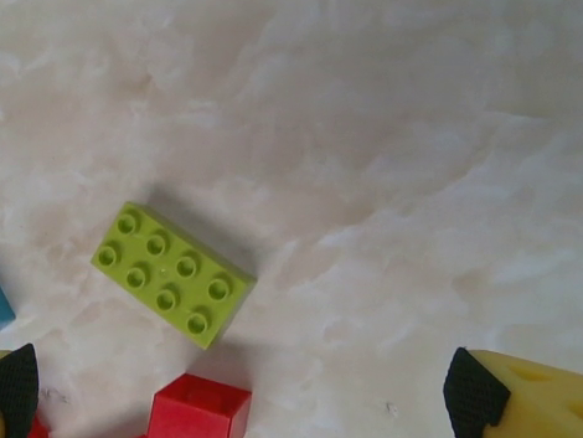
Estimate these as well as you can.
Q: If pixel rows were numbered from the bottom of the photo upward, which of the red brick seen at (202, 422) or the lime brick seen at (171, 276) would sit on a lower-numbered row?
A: the red brick
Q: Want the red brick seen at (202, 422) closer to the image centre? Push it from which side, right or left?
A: left
